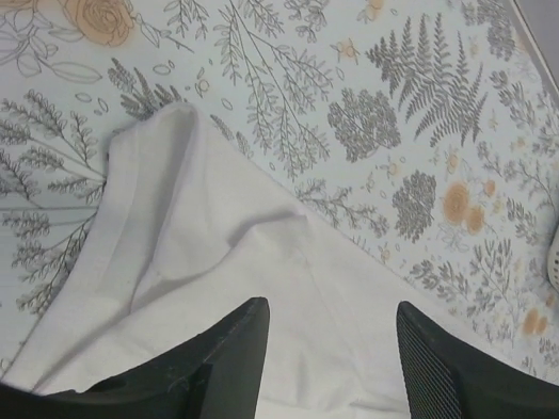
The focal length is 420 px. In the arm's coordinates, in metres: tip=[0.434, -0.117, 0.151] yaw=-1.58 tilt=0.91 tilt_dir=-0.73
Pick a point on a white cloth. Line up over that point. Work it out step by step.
White cloth: at (195, 235)
Spot straight below the gripper: (186, 248)
Gap right in the picture ≈ 0.006 m
Gap up in the picture ≈ 0.008 m
Picture right, in the arm's axes = (cos(yaw), sin(yaw)) = (cos(-1.58), sin(-1.58)) = (-0.009, -1.000)
Picture up, in the arm's axes = (-sin(yaw), cos(yaw)) = (1.000, -0.009)
Move = gap right × picture right + gap up × picture up = 0.006 × (-0.009, -1.000) + 0.008 × (1.000, -0.009) = (0.008, -0.006) m
New position = tip + move = (0.434, -0.117) + (0.008, -0.006) = (0.442, -0.123) m
Length of the move = √(0.008² + (-0.006)²) = 0.010 m
Lined up before the move (within 0.02 m)? 0.010 < 0.02, so yes
